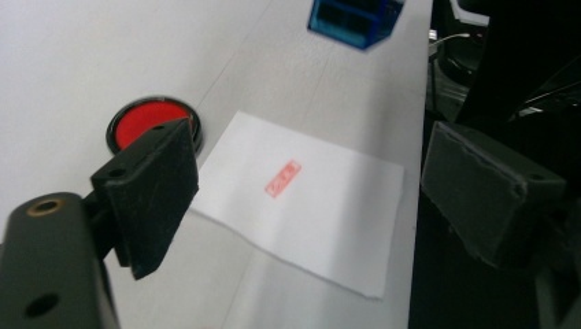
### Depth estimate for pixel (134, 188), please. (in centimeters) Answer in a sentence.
Pixel (134, 188) sits 6.9 centimeters from the camera.

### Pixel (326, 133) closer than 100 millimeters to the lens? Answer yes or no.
No.

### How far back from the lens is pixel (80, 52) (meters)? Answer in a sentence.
Pixel (80, 52) has a depth from the camera of 0.281 meters.

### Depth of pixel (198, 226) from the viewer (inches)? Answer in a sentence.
Pixel (198, 226) appears at a camera distance of 8.0 inches.

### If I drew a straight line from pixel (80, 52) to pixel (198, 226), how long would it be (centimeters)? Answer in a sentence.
In the real scene, pixel (80, 52) and pixel (198, 226) are separated by 21.7 centimeters, point to point.

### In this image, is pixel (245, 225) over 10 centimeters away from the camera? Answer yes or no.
Yes.

